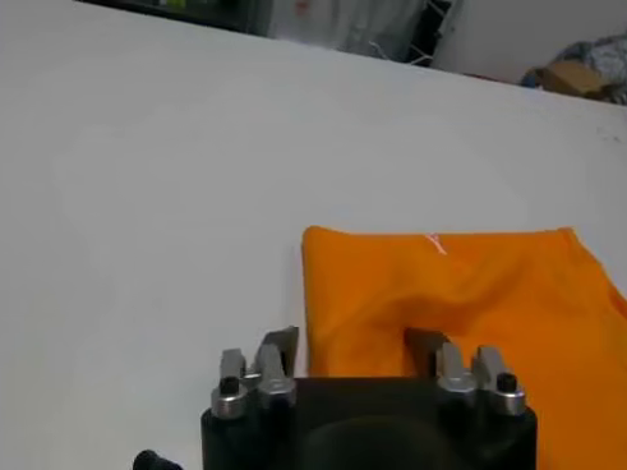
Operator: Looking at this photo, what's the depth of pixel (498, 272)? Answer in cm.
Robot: 28.3
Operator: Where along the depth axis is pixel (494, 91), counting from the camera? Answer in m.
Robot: 0.654
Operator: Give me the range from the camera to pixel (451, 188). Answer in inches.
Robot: 15.8
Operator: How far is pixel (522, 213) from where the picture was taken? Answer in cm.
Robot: 40.3
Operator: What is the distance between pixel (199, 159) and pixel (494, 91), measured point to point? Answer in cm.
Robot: 52.0
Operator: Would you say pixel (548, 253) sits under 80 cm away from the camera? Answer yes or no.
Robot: yes
